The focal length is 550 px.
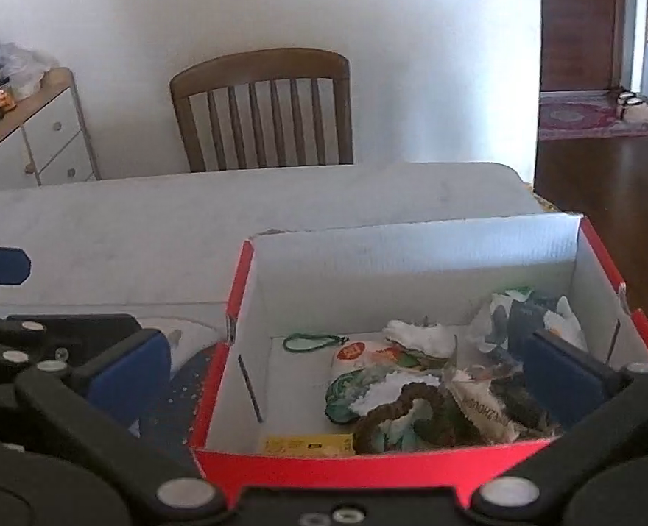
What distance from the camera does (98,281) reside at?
1.969ft

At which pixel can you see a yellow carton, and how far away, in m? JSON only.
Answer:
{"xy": [305, 443], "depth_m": 0.357}

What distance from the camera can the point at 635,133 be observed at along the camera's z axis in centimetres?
246.0

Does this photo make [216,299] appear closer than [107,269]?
Yes

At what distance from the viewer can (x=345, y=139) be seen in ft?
4.443

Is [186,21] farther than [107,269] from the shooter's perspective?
Yes

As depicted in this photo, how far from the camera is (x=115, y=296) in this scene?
22.56 inches

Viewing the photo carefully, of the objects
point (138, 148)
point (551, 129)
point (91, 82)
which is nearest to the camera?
point (91, 82)

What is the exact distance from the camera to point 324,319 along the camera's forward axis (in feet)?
1.573

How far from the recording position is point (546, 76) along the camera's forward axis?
111.80 inches

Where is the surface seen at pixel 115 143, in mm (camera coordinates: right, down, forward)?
(-603, -334, 1476)

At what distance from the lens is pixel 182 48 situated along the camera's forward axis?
1.321m

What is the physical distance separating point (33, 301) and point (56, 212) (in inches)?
8.74

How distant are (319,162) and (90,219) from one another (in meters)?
0.795

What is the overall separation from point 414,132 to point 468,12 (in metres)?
0.360

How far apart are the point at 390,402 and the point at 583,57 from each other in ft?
10.125

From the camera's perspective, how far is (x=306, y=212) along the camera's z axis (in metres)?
0.675

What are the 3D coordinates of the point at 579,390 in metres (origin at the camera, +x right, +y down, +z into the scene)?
(0.048, 0.025, 0.095)
